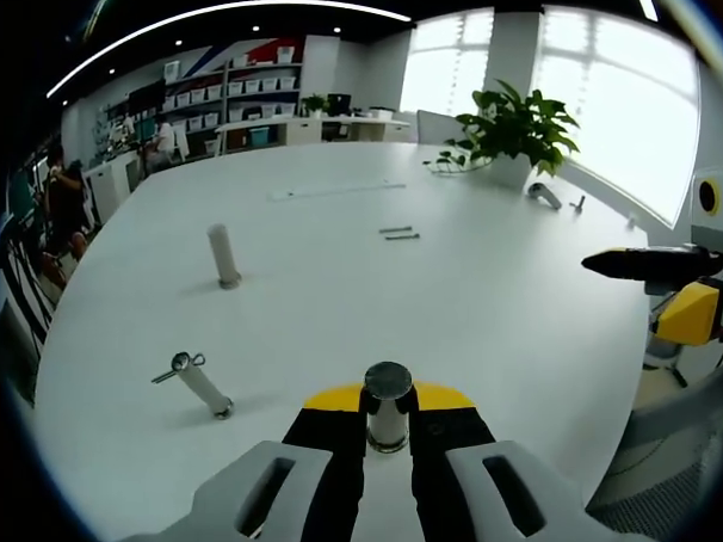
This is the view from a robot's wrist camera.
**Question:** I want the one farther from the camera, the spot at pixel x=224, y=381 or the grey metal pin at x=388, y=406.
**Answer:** the spot at pixel x=224, y=381

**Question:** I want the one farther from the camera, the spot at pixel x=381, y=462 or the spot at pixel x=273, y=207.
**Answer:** the spot at pixel x=273, y=207

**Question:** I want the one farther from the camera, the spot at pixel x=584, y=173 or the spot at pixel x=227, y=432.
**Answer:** the spot at pixel x=584, y=173

